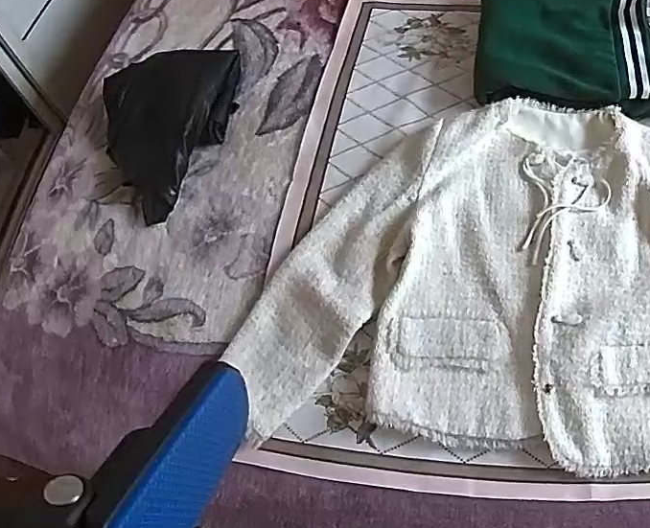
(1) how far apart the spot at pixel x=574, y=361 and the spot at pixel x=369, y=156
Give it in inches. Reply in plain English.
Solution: The straight-line distance between the spot at pixel x=574, y=361 and the spot at pixel x=369, y=156 is 17.4 inches.
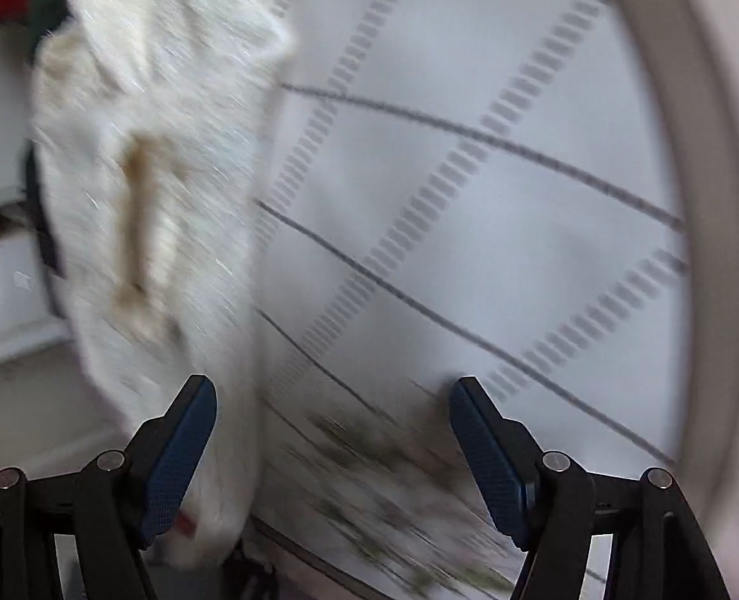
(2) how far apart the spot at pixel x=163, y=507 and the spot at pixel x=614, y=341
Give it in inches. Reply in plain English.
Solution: The straight-line distance between the spot at pixel x=163, y=507 and the spot at pixel x=614, y=341 is 4.3 inches.
